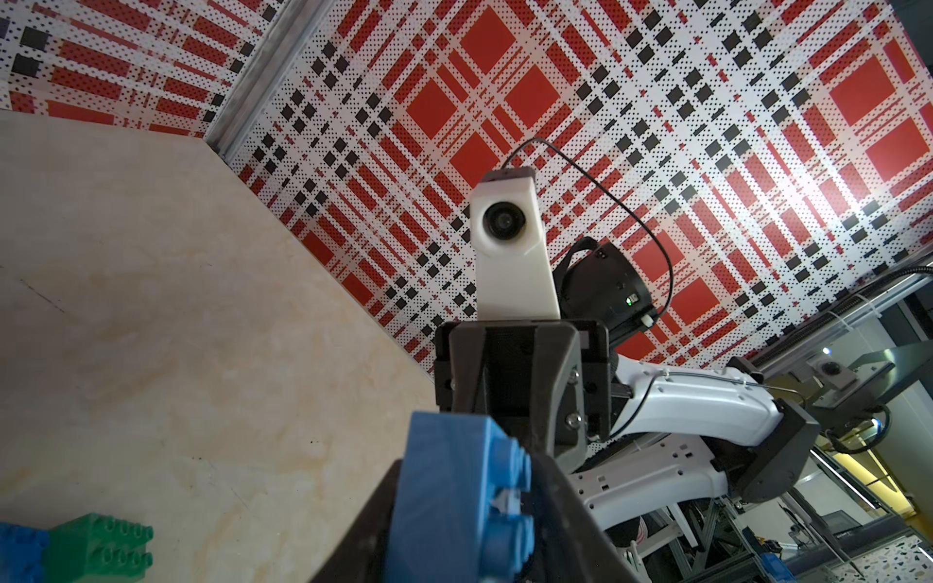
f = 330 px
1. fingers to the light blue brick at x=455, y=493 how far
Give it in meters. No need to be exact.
0.03 m
